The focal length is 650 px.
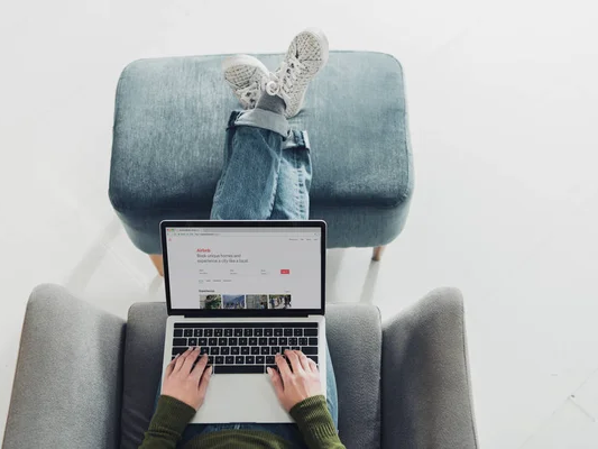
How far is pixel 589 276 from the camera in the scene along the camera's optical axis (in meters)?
1.78

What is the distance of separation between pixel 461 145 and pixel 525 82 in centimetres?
30

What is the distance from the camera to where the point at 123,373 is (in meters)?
1.26

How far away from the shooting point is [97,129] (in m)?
1.95

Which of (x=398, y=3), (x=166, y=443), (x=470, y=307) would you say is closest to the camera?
(x=166, y=443)

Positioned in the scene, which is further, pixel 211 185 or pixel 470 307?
pixel 470 307

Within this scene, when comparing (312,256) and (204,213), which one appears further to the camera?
(204,213)

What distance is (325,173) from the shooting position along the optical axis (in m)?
1.46

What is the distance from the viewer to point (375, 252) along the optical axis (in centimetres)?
176

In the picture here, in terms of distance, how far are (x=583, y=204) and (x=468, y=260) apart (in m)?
0.38

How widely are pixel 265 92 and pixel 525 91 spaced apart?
968mm

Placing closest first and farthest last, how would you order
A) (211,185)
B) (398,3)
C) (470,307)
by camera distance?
(211,185), (470,307), (398,3)

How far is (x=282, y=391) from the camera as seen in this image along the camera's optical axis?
1.19 meters

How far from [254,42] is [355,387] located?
4.08ft

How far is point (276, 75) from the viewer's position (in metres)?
1.41

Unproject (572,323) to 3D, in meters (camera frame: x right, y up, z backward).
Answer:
(0.73, -0.27, -1.73)

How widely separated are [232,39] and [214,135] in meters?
0.71

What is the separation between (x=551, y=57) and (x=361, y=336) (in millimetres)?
1244

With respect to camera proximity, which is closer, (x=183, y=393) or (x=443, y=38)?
(x=183, y=393)

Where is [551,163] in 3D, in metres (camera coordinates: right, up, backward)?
(0.74, 0.18, -1.90)

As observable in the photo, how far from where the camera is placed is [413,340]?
46.5 inches

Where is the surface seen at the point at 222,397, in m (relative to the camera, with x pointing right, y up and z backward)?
(-0.14, -0.32, -1.21)

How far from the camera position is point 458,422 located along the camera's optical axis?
1.06 m
